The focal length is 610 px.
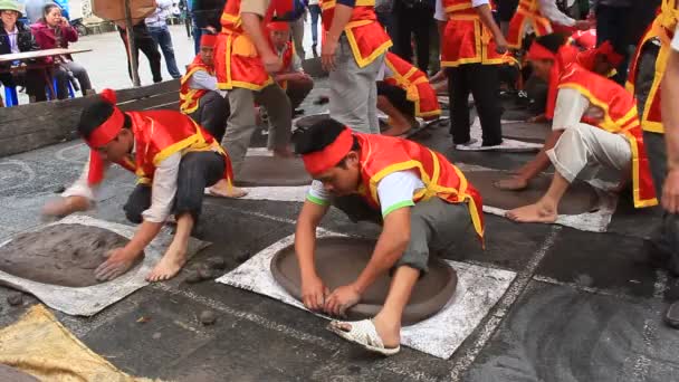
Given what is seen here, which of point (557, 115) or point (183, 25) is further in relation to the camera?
point (183, 25)

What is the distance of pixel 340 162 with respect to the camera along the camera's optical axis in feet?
7.36

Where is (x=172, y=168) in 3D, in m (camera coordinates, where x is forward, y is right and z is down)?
(2.90, -0.79, -0.11)

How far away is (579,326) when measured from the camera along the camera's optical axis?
7.52 feet

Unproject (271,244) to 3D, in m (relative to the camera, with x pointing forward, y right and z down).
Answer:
(3.15, -0.35, 0.27)

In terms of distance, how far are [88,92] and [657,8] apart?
501cm

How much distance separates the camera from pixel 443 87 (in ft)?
22.1

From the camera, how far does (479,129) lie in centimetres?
522

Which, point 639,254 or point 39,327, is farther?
point 639,254

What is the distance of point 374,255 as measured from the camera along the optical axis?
2.23m

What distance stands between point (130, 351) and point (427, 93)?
11.3ft

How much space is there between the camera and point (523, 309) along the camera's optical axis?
2422 mm

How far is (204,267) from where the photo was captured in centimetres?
286

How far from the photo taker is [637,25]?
4.14 m

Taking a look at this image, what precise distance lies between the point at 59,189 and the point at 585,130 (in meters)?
3.36

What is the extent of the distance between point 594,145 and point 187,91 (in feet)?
9.43

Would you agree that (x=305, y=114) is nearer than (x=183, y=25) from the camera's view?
Yes

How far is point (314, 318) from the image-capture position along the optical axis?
2.42 meters

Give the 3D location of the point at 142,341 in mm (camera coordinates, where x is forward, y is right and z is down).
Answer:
(2348, -758, 578)

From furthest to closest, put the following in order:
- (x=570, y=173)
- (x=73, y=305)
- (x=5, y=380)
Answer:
(x=570, y=173)
(x=73, y=305)
(x=5, y=380)

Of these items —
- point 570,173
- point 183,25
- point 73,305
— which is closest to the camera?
point 73,305

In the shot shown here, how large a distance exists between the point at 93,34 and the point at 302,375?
17.7 metres

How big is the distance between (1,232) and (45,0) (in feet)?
14.5
